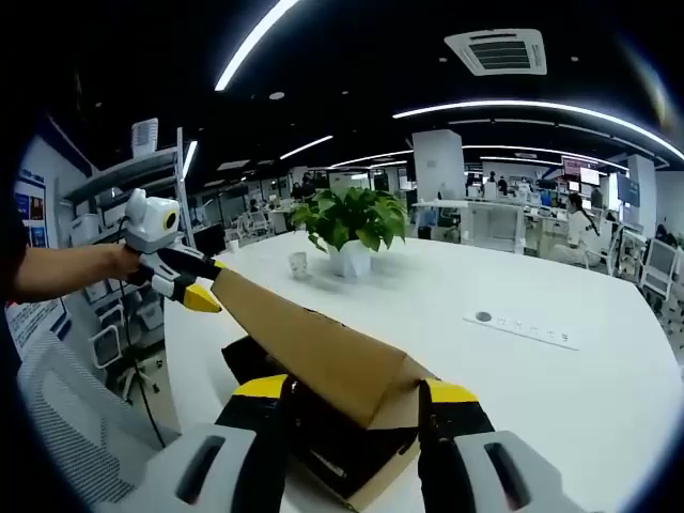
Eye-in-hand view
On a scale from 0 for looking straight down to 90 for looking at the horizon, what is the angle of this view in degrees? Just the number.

73

